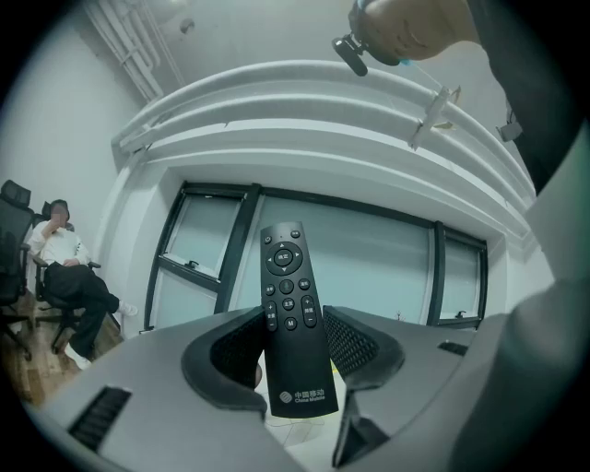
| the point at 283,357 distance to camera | 7.8cm. |
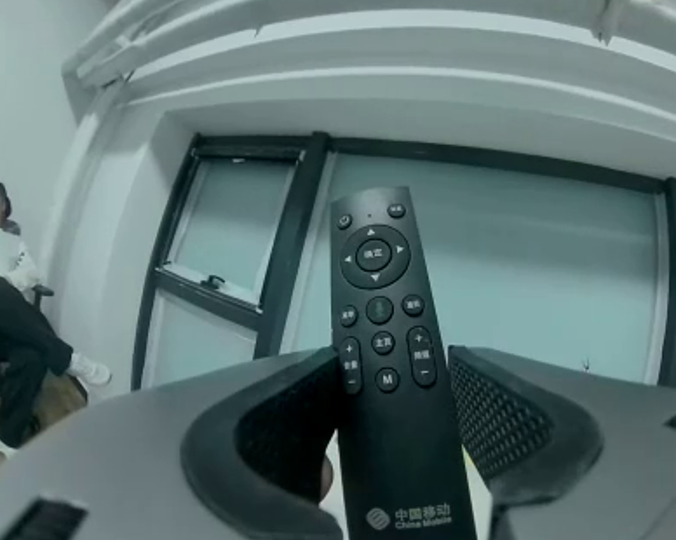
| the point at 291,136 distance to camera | 121.6cm. |
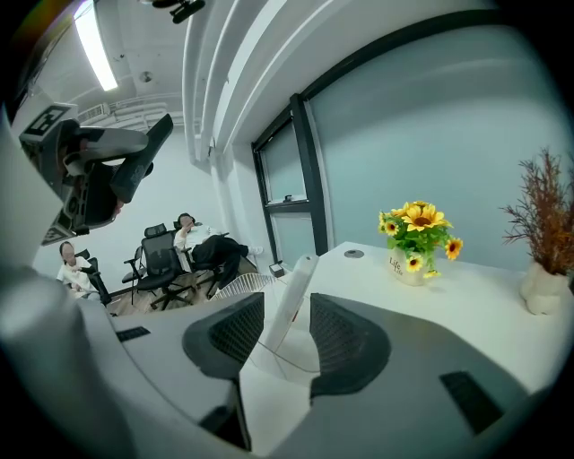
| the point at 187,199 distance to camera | 210.4cm. |
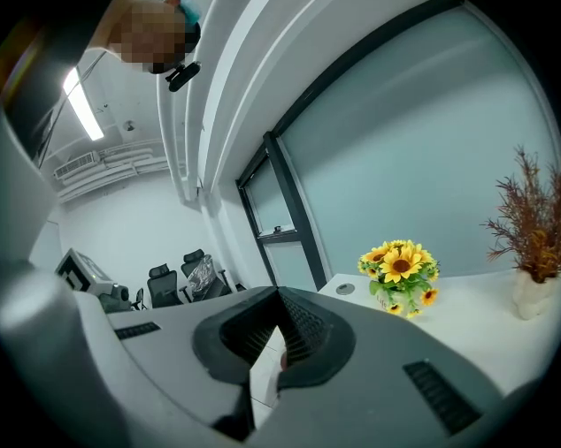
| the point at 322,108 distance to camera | 63.7cm. |
